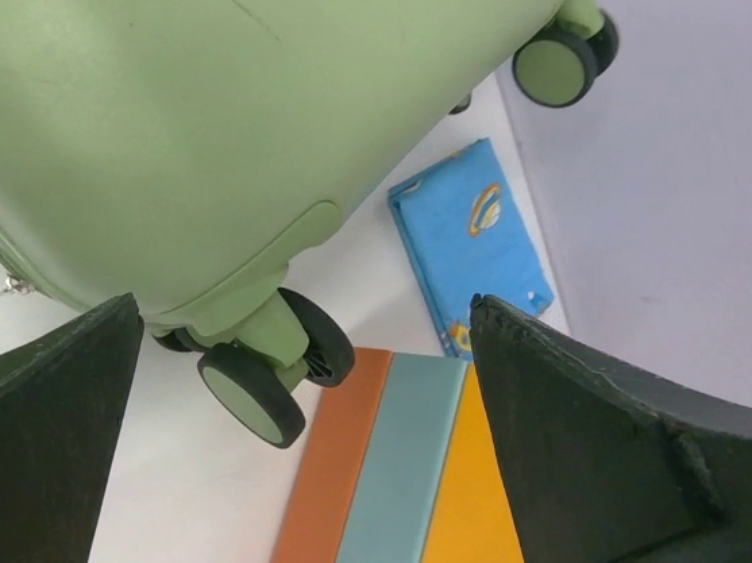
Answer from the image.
The sideways direction that takes the gripper toward the sage-green suitcase at (154,83) is left.
Horizontal direction the caster wheel at (242,381) must be moved in the image to align with the gripper: right.
Vertical direction in the photo, the sage-green suitcase at (154,83) to the caster wheel at (242,381): down.
